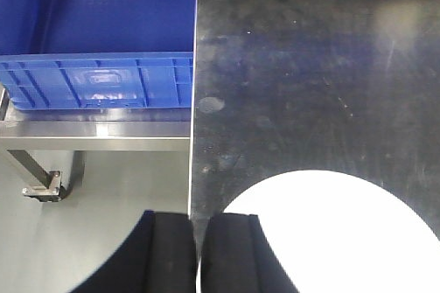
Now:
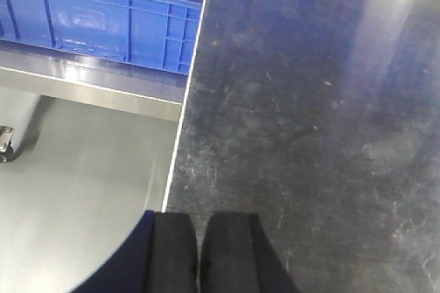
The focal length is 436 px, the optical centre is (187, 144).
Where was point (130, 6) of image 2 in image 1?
[138, 66]
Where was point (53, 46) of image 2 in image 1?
[80, 106]
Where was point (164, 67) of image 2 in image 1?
[180, 104]
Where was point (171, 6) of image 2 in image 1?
[174, 60]
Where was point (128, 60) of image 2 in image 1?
[146, 105]
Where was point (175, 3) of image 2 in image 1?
[177, 56]
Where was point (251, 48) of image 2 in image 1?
[236, 164]
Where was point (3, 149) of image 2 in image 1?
[56, 192]
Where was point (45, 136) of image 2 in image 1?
[90, 167]
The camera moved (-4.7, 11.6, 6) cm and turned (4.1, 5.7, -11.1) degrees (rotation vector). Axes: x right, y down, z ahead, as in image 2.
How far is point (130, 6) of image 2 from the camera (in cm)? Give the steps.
Same point in image 1: (138, 66)
Lens distortion: small
Without the rotation = (138, 66) rotated by (-4.1, -5.7, 11.1) degrees = (108, 85)
Shift in y = 85 - 6 = 79 px
Pixels from centre = 85 - 144 = -59 px
Depth = (focal length × move down - pixels from centre × move ahead) / shift = (436 × 11.6 - (-59) × 6) / 79 = (5057.6 - (-354)) / 79 = 5411.6 / 79 = 68.5 cm
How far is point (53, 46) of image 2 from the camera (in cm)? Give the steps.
Same point in image 1: (80, 106)
Lens distortion: small
Without the rotation = (80, 106) rotated by (-4.1, -5.7, 11.1) degrees = (40, 112)
Shift in y = 112 - 46 = 66 px
Pixels from centre = 112 - 144 = -32 px
Depth = (focal length × move down - pixels from centre × move ahead) / shift = (436 × 11.6 - (-32) × 6) / 66 = (5057.6 - (-192)) / 66 = 5249.6 / 66 = 79.5 cm
